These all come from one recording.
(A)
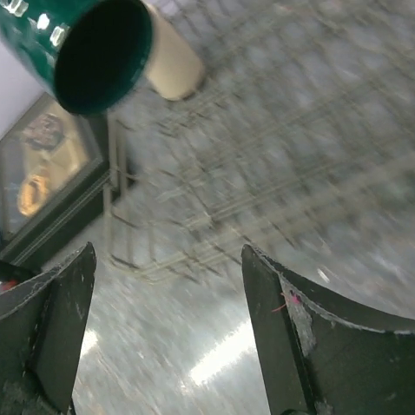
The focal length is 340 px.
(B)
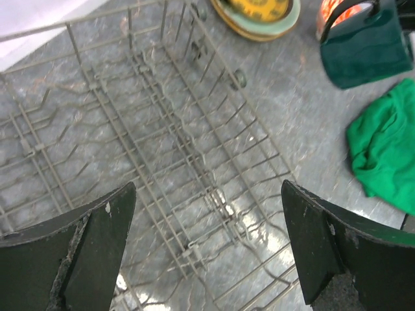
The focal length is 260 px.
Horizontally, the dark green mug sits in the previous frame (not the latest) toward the left.
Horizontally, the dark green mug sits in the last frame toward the right.
